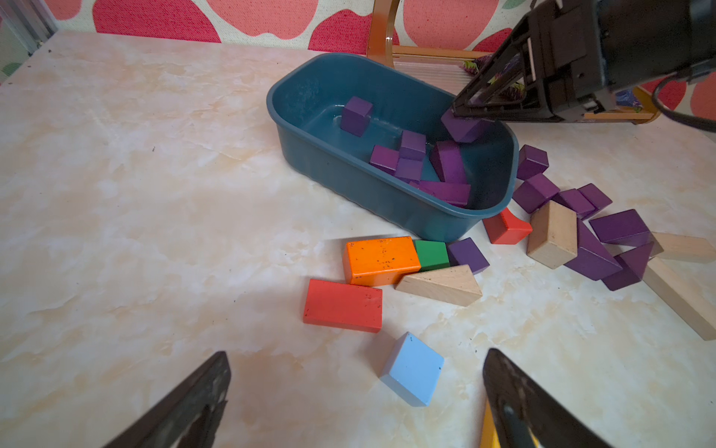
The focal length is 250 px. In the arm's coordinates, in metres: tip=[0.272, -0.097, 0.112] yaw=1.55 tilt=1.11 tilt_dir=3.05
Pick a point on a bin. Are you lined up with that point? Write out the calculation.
Bin: at (348, 174)
Where the gripper would land, going straight down: (333, 386)
Offset right in the image ≈ 0.003 m
Offset up in the image ≈ 0.151 m
Image right, in the arm's axes = (cos(yaw), sin(yaw)) = (cos(1.55), sin(1.55)) = (0.021, 1.000)
Image up, in the arm's axes = (-sin(yaw), cos(yaw)) = (-1.000, 0.021)
Move = offset right × image right + offset up × image up = 0.003 × (0.021, 1.000) + 0.151 × (-1.000, 0.021) = (-0.151, 0.006) m
New position = tip + move = (0.272, -0.097) + (-0.151, 0.006) = (0.121, -0.091) m
Distance to move = √((-0.151)² + 0.006²) = 0.151 m
Lined up (within 0.02 m)? 0.151 ≥ 0.02, so no
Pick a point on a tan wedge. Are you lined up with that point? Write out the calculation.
Tan wedge: at (439, 285)
Where the gripper would land, going straight down: (333, 386)
Offset right in the image ≈ 0.079 m
Offset up in the image ≈ 0.063 m
Image right, in the arm's axes = (cos(yaw), sin(yaw)) = (cos(1.55), sin(1.55)) = (0.021, 1.000)
Image up, in the arm's axes = (-sin(yaw), cos(yaw)) = (-1.000, 0.021)
Move = offset right × image right + offset up × image up = 0.079 × (0.021, 1.000) + 0.063 × (-1.000, 0.021) = (-0.061, 0.080) m
New position = tip + move = (0.272, -0.097) + (-0.061, 0.080) = (0.211, -0.017) m
Distance to move = √((-0.061)² + 0.080²) = 0.101 m
Lined up (within 0.02 m)? 0.101 ≥ 0.02, so no
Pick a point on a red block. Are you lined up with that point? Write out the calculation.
Red block: at (343, 304)
Where the gripper would land, going straight down: (333, 386)
Offset right in the image ≈ 0.004 m
Offset up in the image ≈ 0.049 m
Image right, in the arm's axes = (cos(yaw), sin(yaw)) = (cos(1.55), sin(1.55)) = (0.021, 1.000)
Image up, in the arm's axes = (-sin(yaw), cos(yaw)) = (-1.000, 0.021)
Move = offset right × image right + offset up × image up = 0.004 × (0.021, 1.000) + 0.049 × (-1.000, 0.021) = (-0.049, 0.005) m
New position = tip + move = (0.272, -0.097) + (-0.049, 0.005) = (0.223, -0.092) m
Distance to move = √((-0.049)² + 0.005²) = 0.049 m
Lined up (within 0.02 m)? 0.049 ≥ 0.02, so no
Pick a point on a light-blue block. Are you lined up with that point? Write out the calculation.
Light-blue block: at (413, 368)
Where the gripper would land, going straight down: (333, 386)
Offset right in the image ≈ 0.049 m
Offset up in the image ≈ 0.007 m
Image right, in the arm's axes = (cos(yaw), sin(yaw)) = (cos(1.55), sin(1.55)) = (0.021, 1.000)
Image up, in the arm's axes = (-sin(yaw), cos(yaw)) = (-1.000, 0.021)
Move = offset right × image right + offset up × image up = 0.049 × (0.021, 1.000) + 0.007 × (-1.000, 0.021) = (-0.006, 0.049) m
New position = tip + move = (0.272, -0.097) + (-0.006, 0.049) = (0.266, -0.048) m
Distance to move = √((-0.006)² + 0.049²) = 0.049 m
Lined up (within 0.02 m)? 0.049 ≥ 0.02, so no
